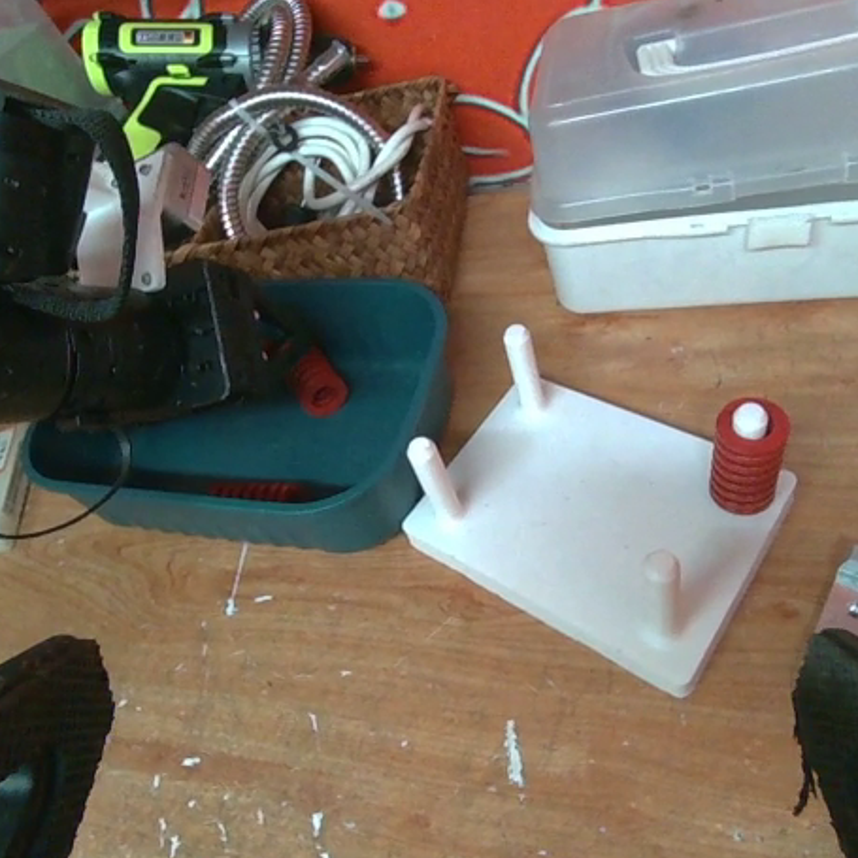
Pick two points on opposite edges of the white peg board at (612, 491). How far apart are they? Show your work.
Physical size ≈ 16.0 cm
Edges: (484, 421), (757, 570)
Apparent size = sqrt((757 - 484)^2 + (570 - 421)^2) = 311 px
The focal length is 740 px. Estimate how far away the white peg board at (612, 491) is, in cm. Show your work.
Distance = focal length * physical size / apparent size = 740 * 16.0 / 311 = 38.1 cm
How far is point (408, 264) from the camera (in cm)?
46.4
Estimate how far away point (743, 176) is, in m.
0.37
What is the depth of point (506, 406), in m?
0.42
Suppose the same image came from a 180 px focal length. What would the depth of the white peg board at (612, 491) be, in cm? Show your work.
Distance = focal length * physical size / apparent size = 180 * 16.0 / 311 = 9.3 cm
